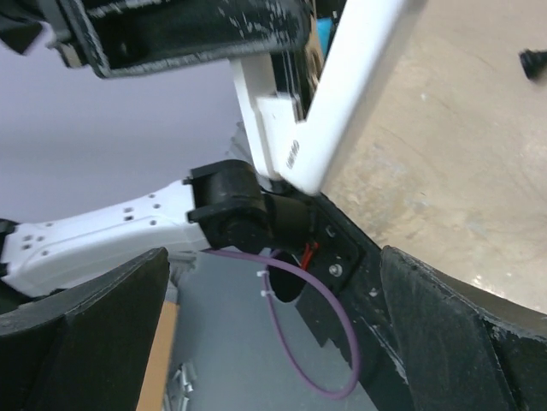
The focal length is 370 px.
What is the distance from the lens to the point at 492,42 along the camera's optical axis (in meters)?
0.302

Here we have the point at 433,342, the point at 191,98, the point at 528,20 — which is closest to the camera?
the point at 433,342

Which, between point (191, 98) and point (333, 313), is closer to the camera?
point (333, 313)

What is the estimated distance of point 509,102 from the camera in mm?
282

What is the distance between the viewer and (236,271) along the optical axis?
1.953ft

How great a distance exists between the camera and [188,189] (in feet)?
1.242

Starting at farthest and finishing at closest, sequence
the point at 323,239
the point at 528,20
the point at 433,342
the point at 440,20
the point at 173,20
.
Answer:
the point at 323,239 → the point at 440,20 → the point at 528,20 → the point at 173,20 → the point at 433,342

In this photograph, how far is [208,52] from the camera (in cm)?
13.9

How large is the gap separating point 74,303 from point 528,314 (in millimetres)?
100

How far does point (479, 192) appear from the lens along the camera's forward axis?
0.951 ft

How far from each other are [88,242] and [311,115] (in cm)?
29.9

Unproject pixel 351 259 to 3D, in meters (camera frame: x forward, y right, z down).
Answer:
(0.379, 0.080, 0.056)

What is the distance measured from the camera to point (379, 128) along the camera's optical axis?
1.285 feet

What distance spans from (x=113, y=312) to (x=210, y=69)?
57.3 centimetres

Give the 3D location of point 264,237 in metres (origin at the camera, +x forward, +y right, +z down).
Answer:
(0.384, -0.009, 0.033)

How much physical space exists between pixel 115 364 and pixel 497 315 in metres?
0.091

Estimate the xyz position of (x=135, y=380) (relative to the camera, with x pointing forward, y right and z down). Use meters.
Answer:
(0.107, -0.040, 0.051)

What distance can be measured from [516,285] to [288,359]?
276 millimetres

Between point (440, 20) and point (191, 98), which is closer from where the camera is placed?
point (440, 20)

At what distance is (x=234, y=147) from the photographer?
680 millimetres

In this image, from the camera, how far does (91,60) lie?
0.144 m

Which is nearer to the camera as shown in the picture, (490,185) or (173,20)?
(173,20)

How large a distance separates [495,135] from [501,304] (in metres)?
0.246
